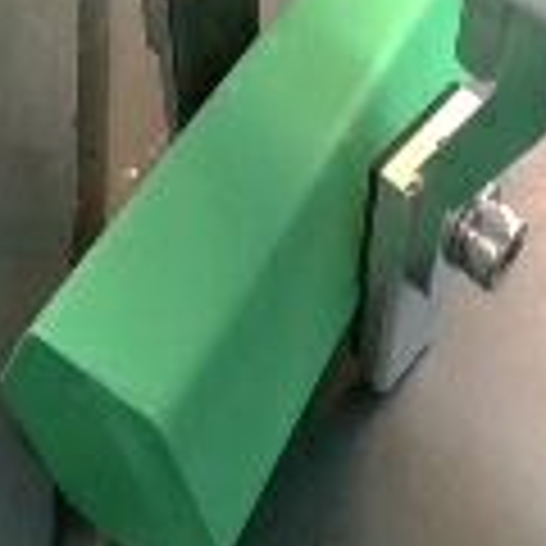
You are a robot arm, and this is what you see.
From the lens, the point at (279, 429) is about 121 millimetres away.
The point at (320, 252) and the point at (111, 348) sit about 41 millimetres from each other.
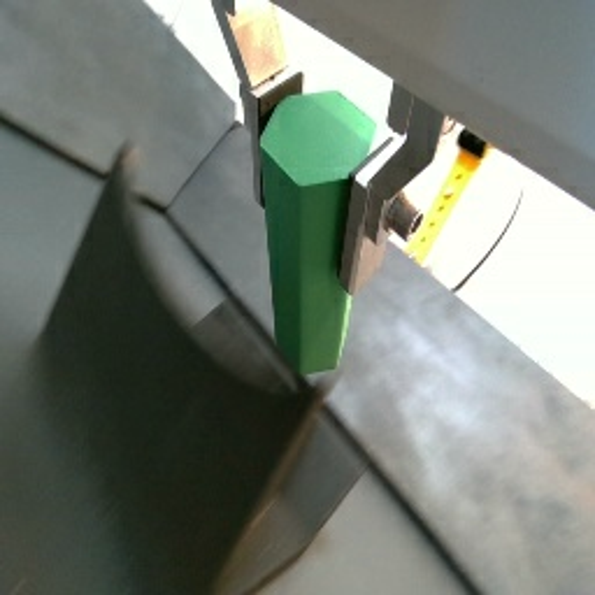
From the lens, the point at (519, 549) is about 271 millimetres away.
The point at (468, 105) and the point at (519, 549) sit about 296 millimetres from each other.
